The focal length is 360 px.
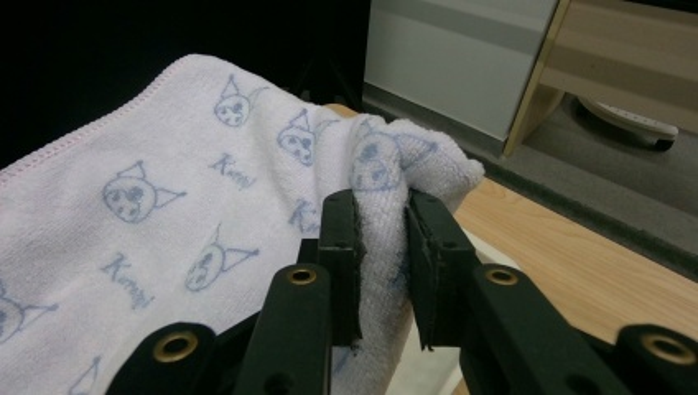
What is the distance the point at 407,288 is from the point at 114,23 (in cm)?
102.4

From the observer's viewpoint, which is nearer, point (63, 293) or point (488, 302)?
point (488, 302)

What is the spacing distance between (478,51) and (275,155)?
1.32 metres

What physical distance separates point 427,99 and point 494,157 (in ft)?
1.20

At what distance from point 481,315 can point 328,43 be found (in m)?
1.37

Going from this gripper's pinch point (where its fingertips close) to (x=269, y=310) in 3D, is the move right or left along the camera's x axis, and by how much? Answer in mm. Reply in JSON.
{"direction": "left", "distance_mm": 22}

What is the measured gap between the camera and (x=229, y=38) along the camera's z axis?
3.578 ft

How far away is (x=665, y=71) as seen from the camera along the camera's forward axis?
3.234 feet

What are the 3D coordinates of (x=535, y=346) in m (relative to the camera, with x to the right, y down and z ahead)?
(0.027, 0.022, 0.052)

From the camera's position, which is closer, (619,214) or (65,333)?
(65,333)

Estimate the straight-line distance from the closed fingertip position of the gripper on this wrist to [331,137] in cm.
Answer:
3.5

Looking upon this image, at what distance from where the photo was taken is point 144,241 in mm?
124

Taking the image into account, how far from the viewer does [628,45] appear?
100.8 centimetres

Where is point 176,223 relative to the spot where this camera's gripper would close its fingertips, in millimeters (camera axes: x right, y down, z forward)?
(-70, 3, 15)

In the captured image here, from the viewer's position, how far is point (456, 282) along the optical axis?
73mm

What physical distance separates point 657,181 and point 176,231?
1686 millimetres

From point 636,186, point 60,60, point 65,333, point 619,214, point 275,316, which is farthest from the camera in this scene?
point 636,186

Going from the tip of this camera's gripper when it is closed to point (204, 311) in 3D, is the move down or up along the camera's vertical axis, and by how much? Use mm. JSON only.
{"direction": "down", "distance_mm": 25}

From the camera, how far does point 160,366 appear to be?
5.2cm

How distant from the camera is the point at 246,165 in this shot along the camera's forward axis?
5.54 inches

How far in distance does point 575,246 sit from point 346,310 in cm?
36.6

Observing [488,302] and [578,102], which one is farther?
[578,102]

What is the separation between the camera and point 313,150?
5.19 inches

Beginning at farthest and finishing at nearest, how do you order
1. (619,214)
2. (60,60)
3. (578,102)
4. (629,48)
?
1. (578,102)
2. (619,214)
3. (629,48)
4. (60,60)

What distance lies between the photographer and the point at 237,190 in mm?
132

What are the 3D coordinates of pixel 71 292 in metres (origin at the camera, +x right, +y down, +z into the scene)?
(-0.089, 0.031, 0.115)

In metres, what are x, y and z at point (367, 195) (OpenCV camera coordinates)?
(0.005, -0.001, 0.097)
